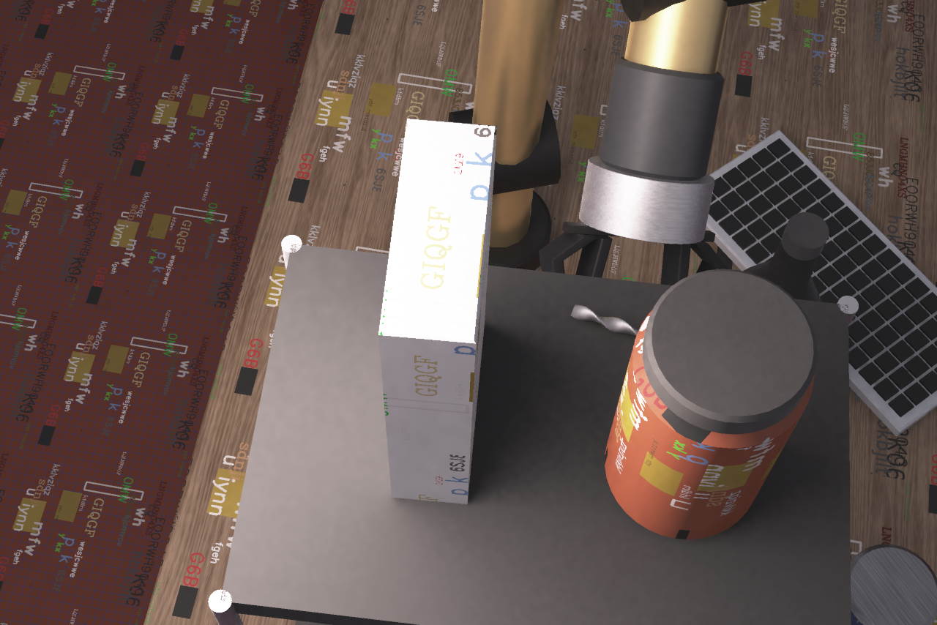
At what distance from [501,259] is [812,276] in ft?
0.950

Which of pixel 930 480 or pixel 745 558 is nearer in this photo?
pixel 745 558

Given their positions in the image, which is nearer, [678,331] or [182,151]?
[678,331]

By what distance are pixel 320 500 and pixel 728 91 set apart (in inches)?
35.34

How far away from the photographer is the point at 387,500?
0.666 m

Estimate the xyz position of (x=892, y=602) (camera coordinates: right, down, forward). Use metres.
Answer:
(0.321, 0.219, 1.088)

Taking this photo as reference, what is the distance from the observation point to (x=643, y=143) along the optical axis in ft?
2.877

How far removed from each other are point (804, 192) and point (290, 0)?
1336mm

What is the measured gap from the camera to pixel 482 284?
53.7 centimetres

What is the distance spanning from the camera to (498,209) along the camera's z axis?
125.4 centimetres

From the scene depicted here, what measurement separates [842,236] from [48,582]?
1.216m

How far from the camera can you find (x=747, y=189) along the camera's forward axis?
4.486 ft

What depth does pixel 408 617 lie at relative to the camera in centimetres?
64.1

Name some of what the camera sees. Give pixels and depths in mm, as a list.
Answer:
- box (436, 307): 522 mm
- jar (708, 402): 544 mm

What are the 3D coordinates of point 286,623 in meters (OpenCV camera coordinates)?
(-0.150, 0.256, 1.183)

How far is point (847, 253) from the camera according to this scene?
133.9 centimetres

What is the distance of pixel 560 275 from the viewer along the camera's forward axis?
723 millimetres
